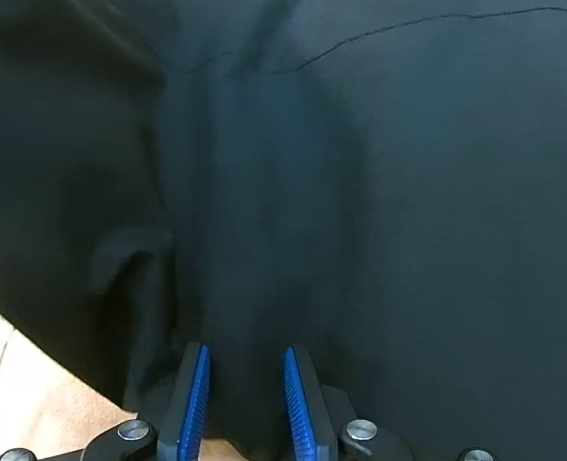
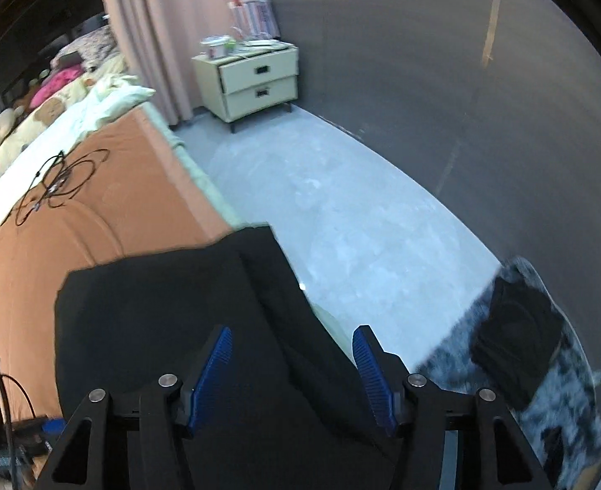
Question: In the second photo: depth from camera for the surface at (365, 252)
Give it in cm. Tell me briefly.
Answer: About 97.5 centimetres from the camera.

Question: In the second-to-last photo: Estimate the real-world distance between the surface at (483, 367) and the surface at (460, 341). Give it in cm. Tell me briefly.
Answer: It comes to 1.3 centimetres.

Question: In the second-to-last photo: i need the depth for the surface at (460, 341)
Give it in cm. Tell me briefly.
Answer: Maybe 12.5 centimetres.

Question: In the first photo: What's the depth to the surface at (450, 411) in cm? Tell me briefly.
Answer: Somewhere near 11.8 centimetres.

